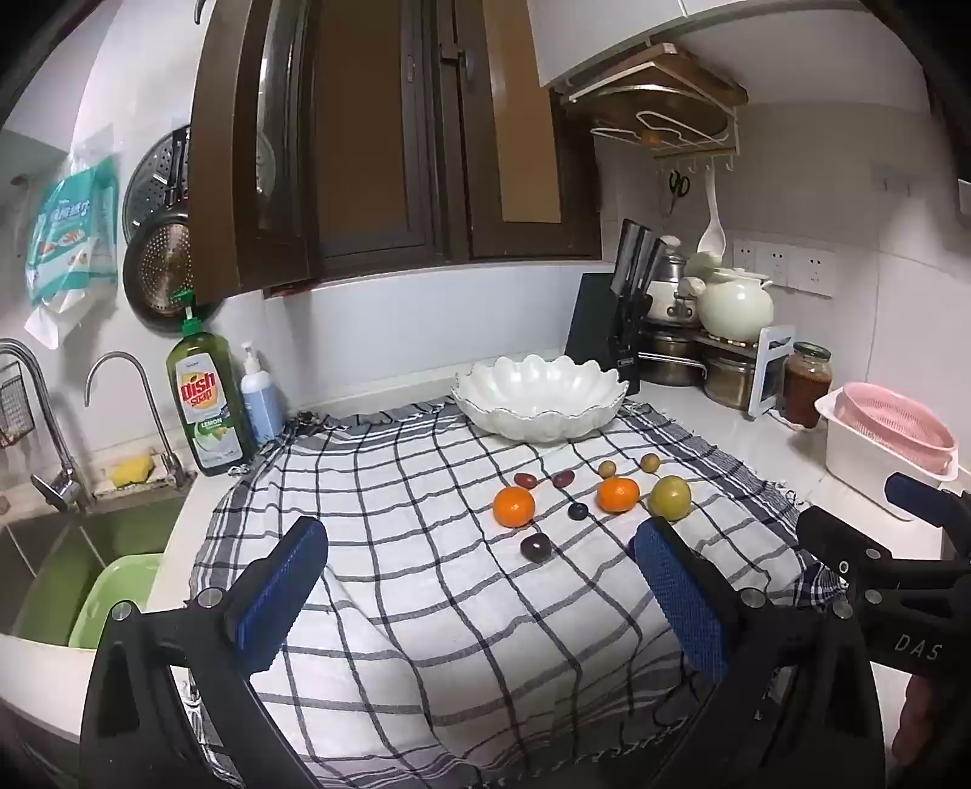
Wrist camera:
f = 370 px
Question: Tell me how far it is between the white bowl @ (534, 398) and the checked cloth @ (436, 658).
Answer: 51.3cm

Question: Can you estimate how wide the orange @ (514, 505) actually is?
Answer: 4.4cm

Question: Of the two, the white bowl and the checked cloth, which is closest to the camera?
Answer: the checked cloth

